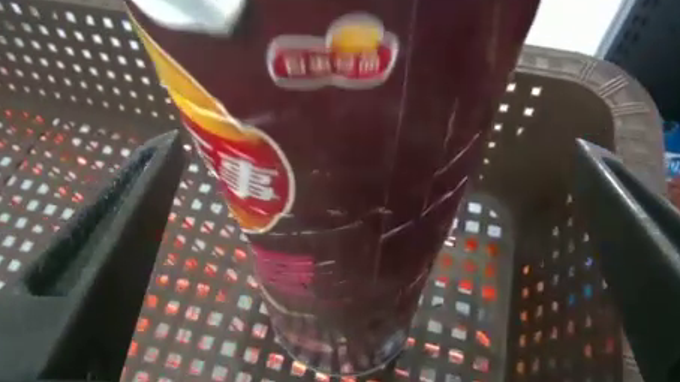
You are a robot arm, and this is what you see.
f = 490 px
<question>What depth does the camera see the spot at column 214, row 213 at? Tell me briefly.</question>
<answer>Estimated at 260 millimeters.</answer>
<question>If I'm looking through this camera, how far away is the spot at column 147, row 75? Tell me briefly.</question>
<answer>255 millimeters from the camera.</answer>
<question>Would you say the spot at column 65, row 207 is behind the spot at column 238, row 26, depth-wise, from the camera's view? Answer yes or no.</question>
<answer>yes</answer>
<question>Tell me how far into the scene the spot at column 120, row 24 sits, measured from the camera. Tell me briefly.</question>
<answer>Roughly 234 millimeters from the viewpoint.</answer>
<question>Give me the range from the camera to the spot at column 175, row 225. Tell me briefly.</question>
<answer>The depth is 257 millimeters.</answer>
